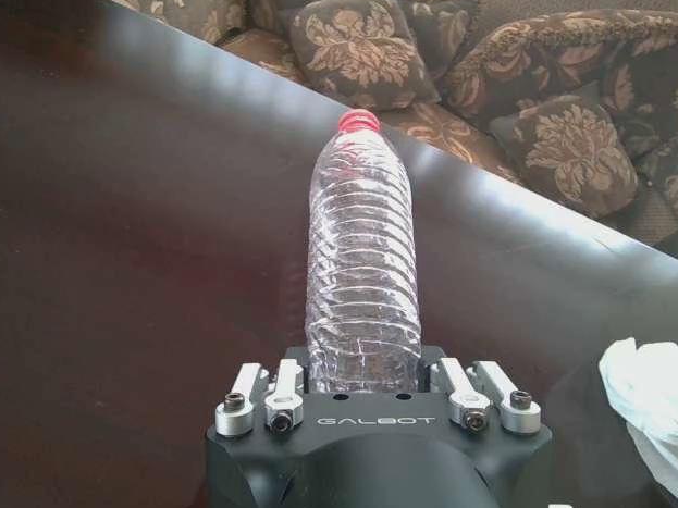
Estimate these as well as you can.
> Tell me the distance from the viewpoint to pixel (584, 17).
I'd estimate 1191mm.
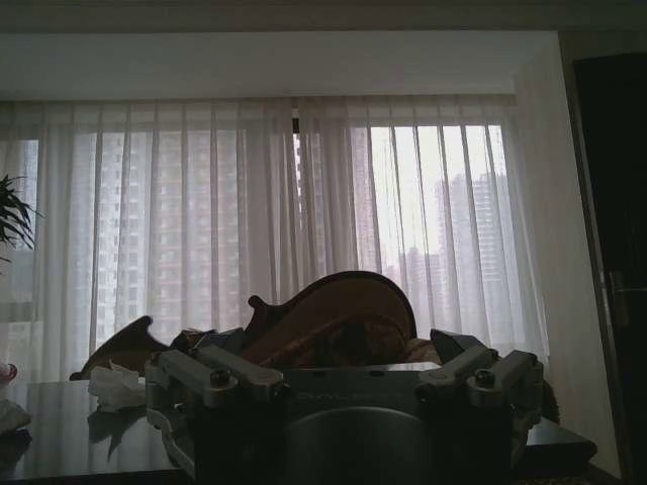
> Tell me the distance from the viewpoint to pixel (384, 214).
I'd estimate 2749mm.
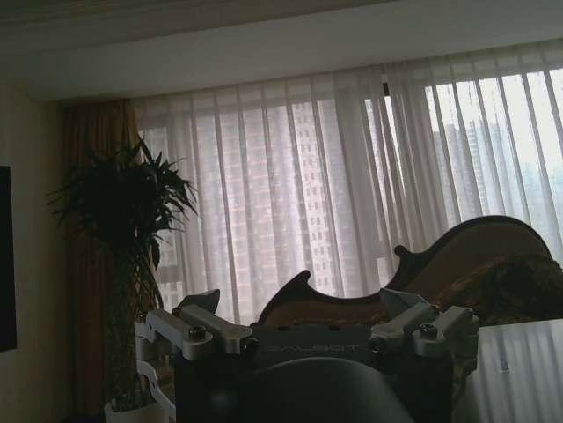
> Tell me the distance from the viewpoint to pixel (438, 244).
I'd estimate 1953mm.
